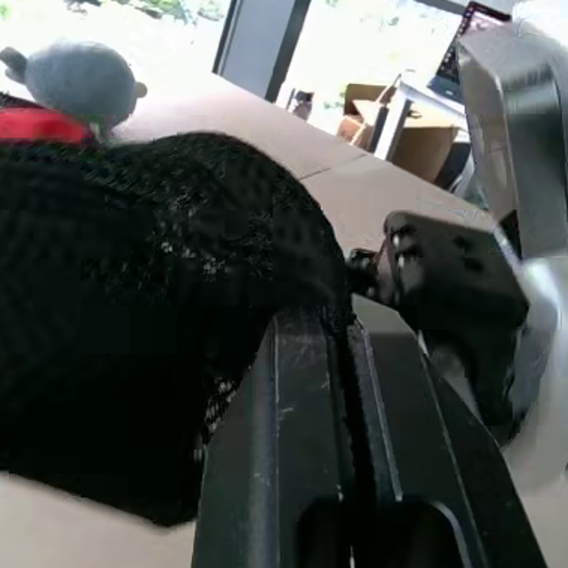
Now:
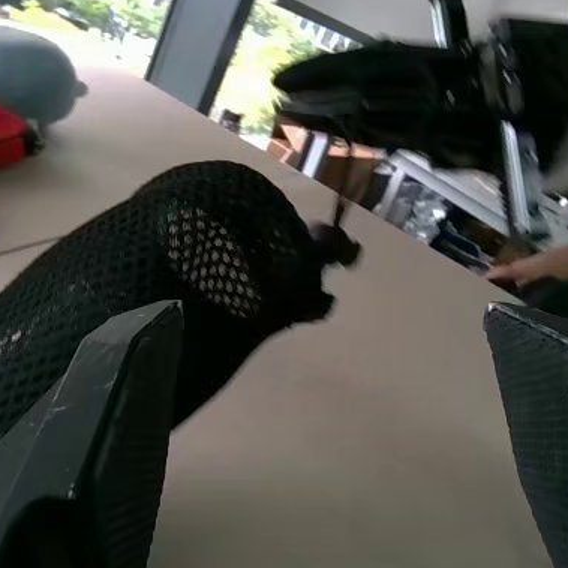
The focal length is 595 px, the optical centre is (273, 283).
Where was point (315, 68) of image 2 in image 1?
moved
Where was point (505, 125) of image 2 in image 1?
moved
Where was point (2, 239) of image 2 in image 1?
hidden
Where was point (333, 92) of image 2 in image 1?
moved
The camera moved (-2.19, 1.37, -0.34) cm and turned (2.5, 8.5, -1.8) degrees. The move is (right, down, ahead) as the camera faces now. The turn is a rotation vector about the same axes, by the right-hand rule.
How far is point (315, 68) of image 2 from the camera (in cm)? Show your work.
In image 1: it moved, so can't triangulate
Depth by eye ≈ 22.1 cm
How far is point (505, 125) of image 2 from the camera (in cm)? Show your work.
In image 1: it moved, so can't triangulate
Depth by eye ≈ 20.2 cm
